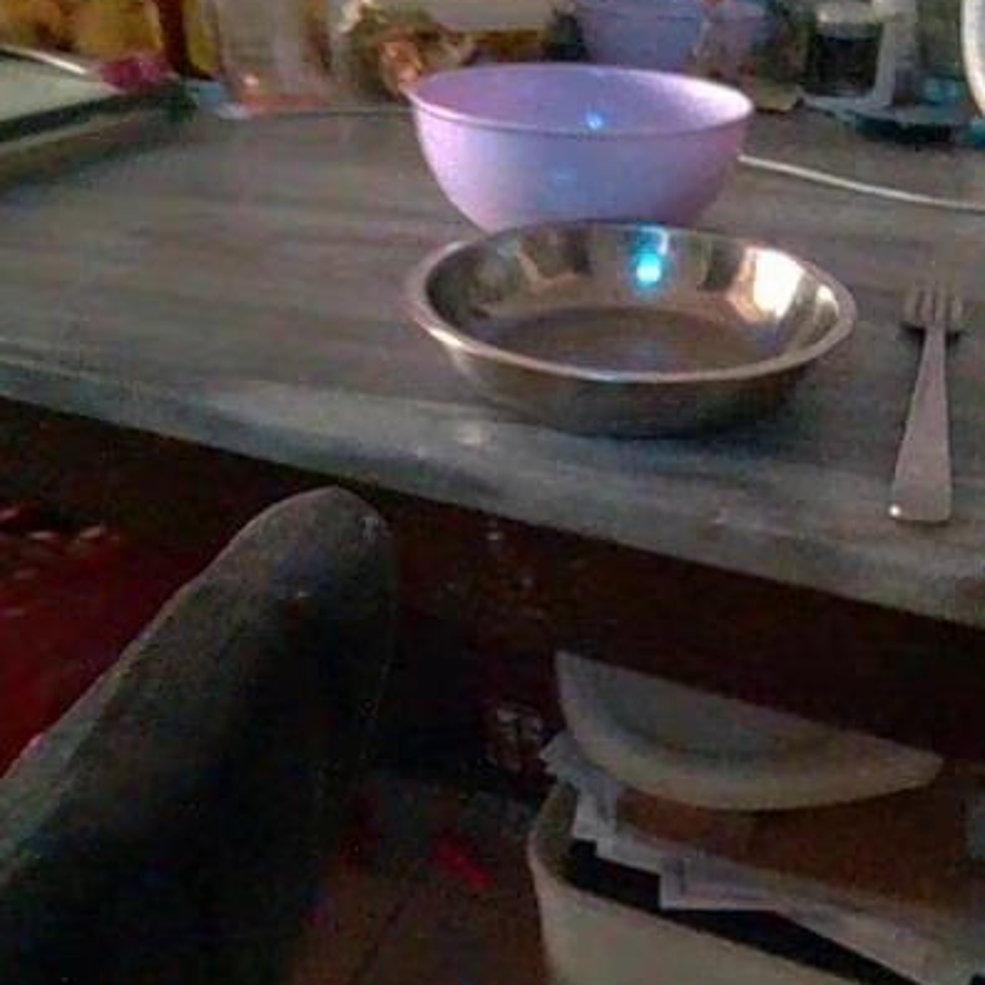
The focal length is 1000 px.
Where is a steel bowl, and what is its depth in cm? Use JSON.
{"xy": [598, 327], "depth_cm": 35.5}
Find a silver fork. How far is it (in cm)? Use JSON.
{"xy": [924, 493], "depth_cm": 26.6}
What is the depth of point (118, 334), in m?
0.35
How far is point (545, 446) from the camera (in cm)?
29.0
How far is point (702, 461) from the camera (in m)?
0.28
